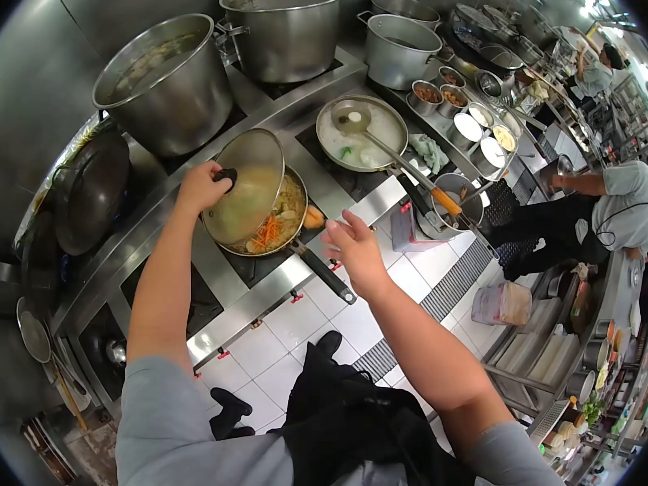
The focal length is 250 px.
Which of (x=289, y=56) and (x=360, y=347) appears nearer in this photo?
(x=289, y=56)

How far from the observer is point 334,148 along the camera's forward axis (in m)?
0.697

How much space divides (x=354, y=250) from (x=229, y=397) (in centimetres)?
137.7

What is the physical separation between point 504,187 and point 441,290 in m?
1.040

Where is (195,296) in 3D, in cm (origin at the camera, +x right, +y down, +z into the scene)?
(-39.2, 16.5, 68.1)

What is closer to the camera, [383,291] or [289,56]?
[383,291]

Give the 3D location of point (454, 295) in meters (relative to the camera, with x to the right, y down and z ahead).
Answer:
(0.873, 0.349, 1.479)

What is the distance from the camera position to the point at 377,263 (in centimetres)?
37.8

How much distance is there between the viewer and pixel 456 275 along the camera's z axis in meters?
1.499

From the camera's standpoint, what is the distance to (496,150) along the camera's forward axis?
26.96 inches

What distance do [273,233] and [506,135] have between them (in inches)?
35.12

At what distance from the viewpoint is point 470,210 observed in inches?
39.52

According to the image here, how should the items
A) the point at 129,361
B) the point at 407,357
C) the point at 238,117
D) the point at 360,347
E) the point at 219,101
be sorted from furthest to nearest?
1. the point at 360,347
2. the point at 238,117
3. the point at 219,101
4. the point at 407,357
5. the point at 129,361

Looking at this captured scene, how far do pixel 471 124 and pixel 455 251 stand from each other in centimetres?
102.2

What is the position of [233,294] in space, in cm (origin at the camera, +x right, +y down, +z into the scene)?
(-26.7, 15.2, 69.4)

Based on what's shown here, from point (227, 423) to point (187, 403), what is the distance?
1125 mm

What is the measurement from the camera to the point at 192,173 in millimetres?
434

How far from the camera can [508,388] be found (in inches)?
40.23

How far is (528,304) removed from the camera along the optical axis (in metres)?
1.115

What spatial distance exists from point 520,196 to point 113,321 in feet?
8.917

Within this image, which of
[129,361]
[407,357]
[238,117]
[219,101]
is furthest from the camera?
[238,117]

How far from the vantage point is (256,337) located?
132.6 cm

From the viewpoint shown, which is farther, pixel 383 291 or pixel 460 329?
pixel 460 329
